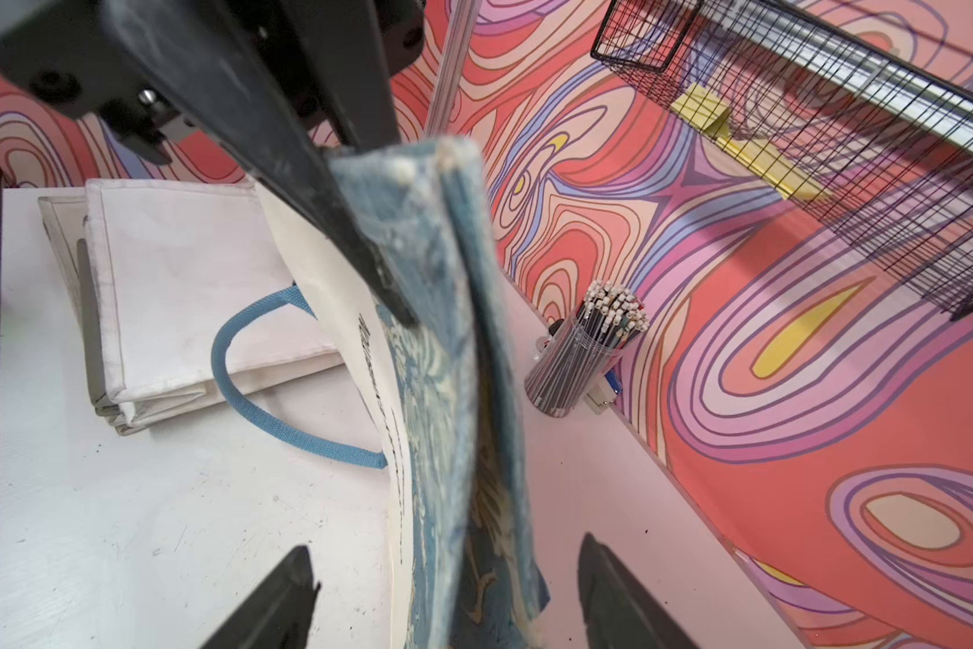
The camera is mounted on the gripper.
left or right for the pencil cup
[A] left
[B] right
[B] right
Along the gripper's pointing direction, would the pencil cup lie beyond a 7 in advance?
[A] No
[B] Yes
[B] Yes
